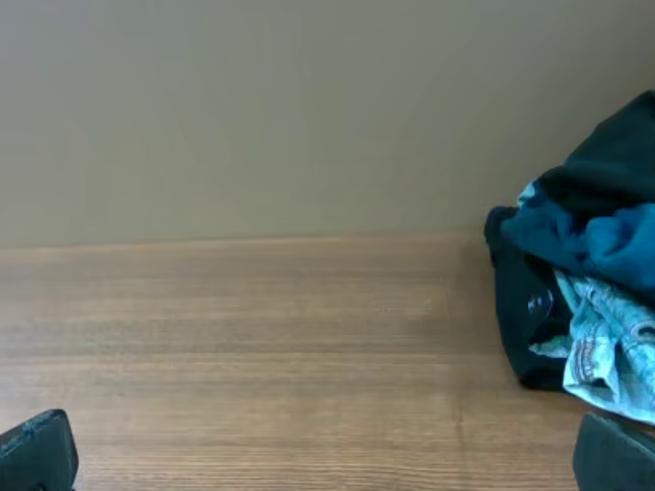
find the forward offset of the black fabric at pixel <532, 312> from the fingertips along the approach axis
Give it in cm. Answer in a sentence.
To be level with the black fabric at pixel <532, 312>, the gripper must still advance 27.3 centimeters.

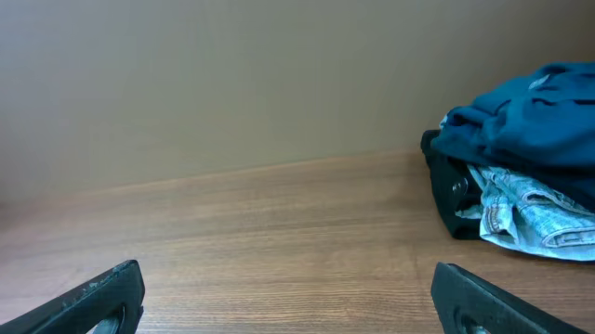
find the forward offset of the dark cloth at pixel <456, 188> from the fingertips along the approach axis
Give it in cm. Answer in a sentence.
To be level with the dark cloth at pixel <456, 188>, the gripper must still advance 26.0 centimeters.

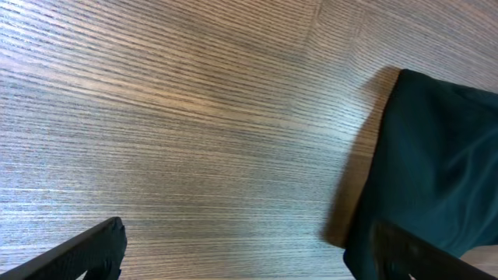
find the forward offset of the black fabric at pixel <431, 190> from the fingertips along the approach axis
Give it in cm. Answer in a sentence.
To be level with the black fabric at pixel <431, 190>, the gripper must still advance 11.6 centimeters.

